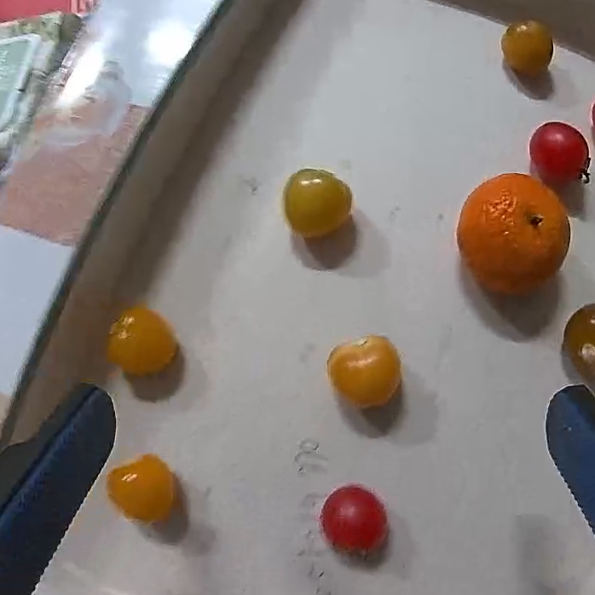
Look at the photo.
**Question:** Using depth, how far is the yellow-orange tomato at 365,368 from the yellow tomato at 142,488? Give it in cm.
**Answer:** 7.6 centimetres

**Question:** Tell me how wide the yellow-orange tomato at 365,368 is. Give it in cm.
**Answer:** 2.1 centimetres

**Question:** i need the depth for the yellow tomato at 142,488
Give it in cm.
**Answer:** 13.7 centimetres

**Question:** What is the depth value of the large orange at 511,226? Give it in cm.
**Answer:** 14.7 centimetres

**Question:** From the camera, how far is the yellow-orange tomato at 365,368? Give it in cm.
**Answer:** 14.7 centimetres

